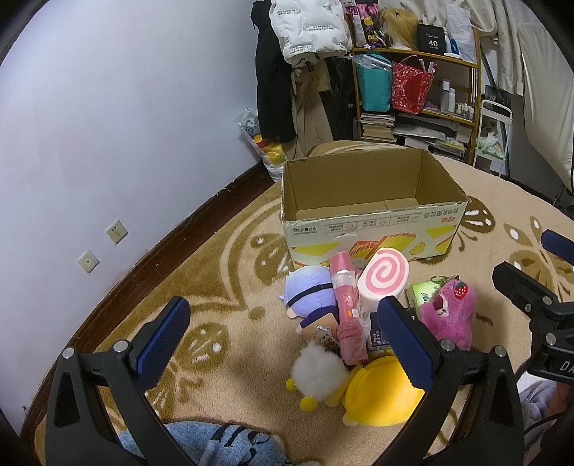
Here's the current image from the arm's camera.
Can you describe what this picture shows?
Black robot gripper parts frame a patterned carpet where a pile of colorful soft toys lies in front of an open cardboard box, with a cluttered shelf and hanging clothes behind.
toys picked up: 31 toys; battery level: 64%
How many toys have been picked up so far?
31 toys
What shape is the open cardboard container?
Rectangular box
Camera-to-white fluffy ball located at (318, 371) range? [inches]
About 7.1 inches from the camera.
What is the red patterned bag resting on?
A shelf of the rack
